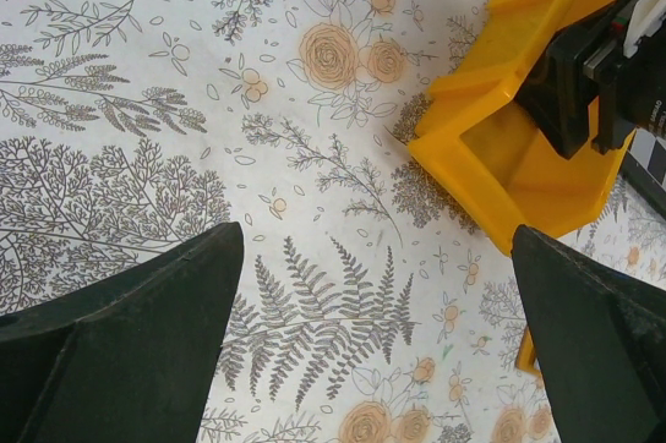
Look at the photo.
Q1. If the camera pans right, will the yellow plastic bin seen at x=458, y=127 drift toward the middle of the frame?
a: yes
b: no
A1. a

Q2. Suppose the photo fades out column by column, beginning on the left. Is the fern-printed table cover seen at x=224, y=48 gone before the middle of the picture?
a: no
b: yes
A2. b

